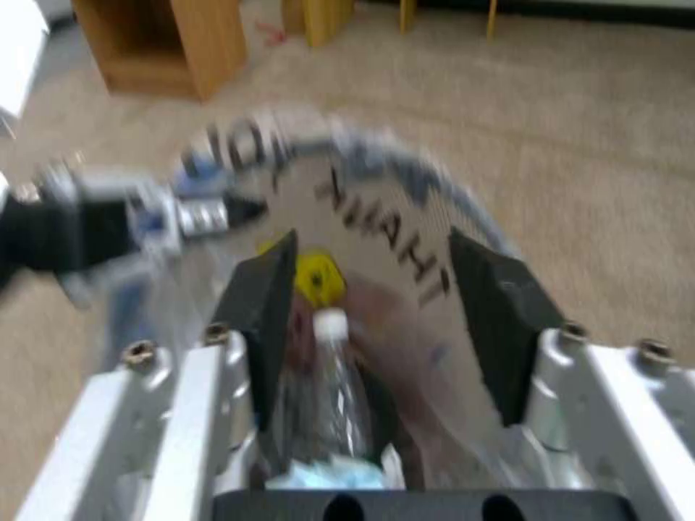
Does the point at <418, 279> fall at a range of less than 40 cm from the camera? Yes.
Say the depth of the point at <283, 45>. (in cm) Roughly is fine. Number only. 141
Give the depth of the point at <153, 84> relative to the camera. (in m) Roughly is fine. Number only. 1.16
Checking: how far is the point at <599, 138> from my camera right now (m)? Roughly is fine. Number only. 0.89
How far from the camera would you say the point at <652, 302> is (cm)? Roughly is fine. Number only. 60
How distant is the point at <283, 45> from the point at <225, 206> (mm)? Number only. 1355
